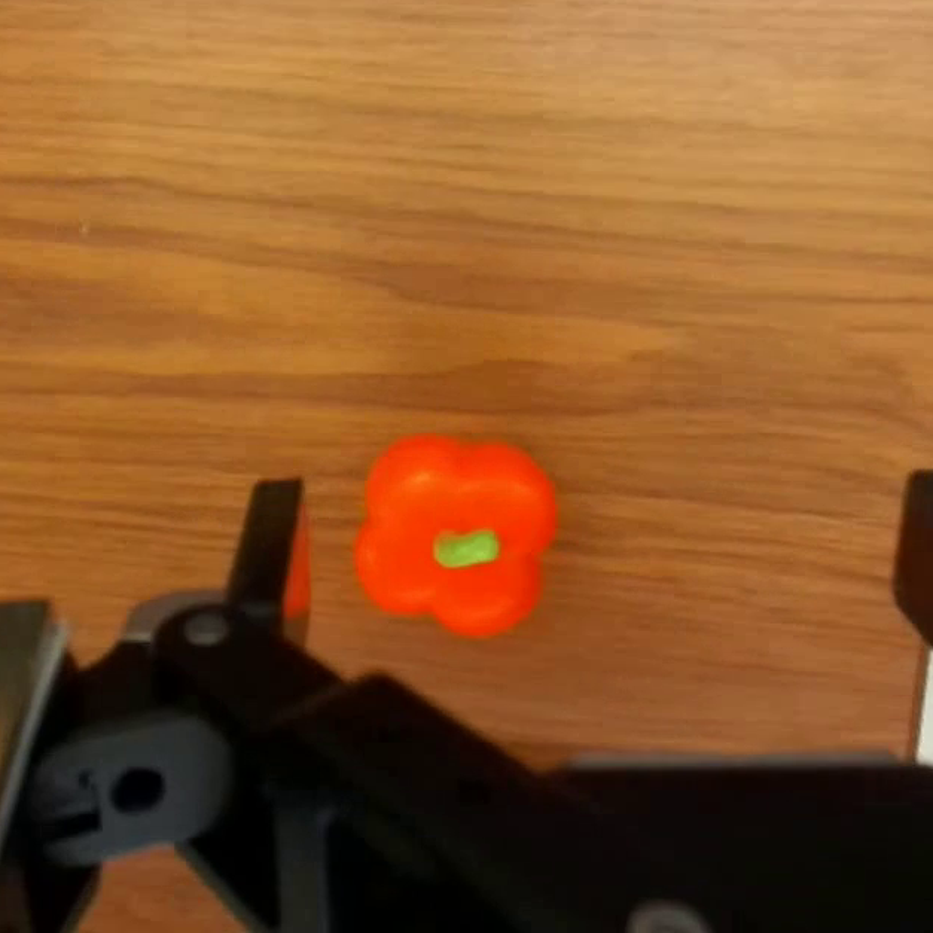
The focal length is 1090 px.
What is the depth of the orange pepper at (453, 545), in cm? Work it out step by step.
True size ~ 4.5 cm
Edges: (440, 623), (471, 446)
Size in the image = sqrt((471 - 440)**2 + (623 - 446)**2) = 180 px
Distance = focal length * true size / size in the image = 1090 * 4.5 / 180 = 27.2 cm
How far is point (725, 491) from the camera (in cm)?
30.1
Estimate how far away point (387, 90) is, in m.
0.296
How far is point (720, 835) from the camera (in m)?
0.088
